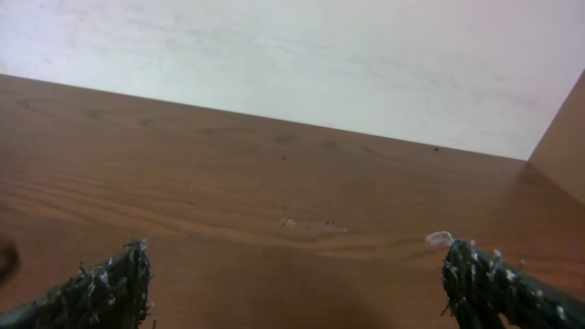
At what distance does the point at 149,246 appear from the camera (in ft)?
0.969

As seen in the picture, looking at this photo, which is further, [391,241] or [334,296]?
[391,241]

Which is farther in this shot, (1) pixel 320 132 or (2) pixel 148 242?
(1) pixel 320 132

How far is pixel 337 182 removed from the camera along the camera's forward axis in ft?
1.500

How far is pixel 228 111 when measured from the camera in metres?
0.608

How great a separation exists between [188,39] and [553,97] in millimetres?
711

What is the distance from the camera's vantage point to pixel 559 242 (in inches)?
16.58

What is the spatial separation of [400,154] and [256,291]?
1.358ft

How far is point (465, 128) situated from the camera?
0.614 m

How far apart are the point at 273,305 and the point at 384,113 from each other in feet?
1.499

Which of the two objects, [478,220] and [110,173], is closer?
[110,173]

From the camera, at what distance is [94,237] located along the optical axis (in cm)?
29.2

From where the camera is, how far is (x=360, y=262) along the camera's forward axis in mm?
325

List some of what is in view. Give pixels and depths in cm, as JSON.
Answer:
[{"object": "white wall", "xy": [274, 55], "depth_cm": 54.7}]

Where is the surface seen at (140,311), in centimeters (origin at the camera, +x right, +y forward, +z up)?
(-4.6, 9.1, -4.6)

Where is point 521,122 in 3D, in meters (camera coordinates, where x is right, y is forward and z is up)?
(0.478, 0.605, 0.085)

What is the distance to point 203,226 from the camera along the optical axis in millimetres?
331

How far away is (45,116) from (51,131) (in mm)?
56
